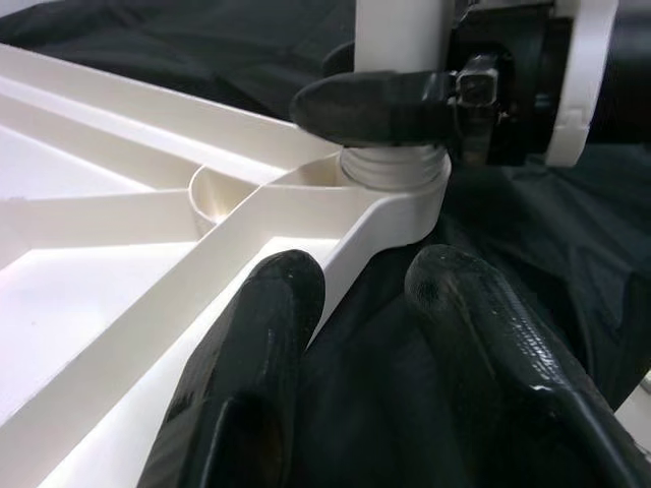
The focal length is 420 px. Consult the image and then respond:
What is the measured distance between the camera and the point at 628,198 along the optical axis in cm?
18.3

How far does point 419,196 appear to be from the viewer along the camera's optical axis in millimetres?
164

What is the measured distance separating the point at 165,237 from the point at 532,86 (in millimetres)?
158

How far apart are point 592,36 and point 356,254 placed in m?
0.096

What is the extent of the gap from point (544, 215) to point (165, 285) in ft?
0.514

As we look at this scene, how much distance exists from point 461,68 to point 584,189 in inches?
3.89

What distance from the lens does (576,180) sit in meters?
0.193

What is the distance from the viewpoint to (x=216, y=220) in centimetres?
19.2

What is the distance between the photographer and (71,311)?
0.164m

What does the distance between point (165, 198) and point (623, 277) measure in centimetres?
19.0

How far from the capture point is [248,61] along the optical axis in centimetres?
29.4

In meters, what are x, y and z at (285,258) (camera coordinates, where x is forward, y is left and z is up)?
(0.092, 0.009, -0.003)

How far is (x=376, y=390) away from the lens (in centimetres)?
12.8

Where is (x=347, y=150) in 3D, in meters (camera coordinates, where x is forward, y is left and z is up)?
(0.159, -0.008, 0.036)

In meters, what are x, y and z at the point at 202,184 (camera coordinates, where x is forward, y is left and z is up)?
(0.195, 0.059, 0.028)

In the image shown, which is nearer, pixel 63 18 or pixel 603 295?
pixel 603 295

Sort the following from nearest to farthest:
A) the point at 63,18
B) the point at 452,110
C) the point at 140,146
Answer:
the point at 452,110 < the point at 140,146 < the point at 63,18

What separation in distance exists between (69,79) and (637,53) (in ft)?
0.890

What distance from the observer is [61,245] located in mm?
190

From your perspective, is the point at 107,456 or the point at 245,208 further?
the point at 245,208

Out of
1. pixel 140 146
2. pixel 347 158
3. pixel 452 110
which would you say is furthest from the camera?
pixel 140 146

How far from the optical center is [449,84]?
118 millimetres

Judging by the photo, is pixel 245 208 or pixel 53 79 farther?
pixel 53 79
